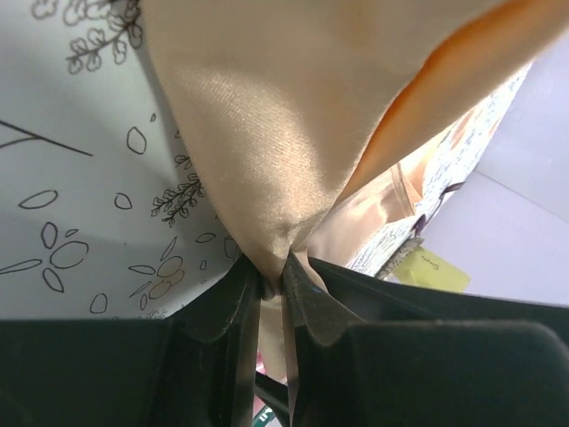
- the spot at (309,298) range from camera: 0.093 meters
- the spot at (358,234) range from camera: 0.220 meters
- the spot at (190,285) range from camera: 0.130 meters
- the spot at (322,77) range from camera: 0.084 meters
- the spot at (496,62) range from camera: 0.091 meters
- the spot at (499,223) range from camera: 0.827 meters
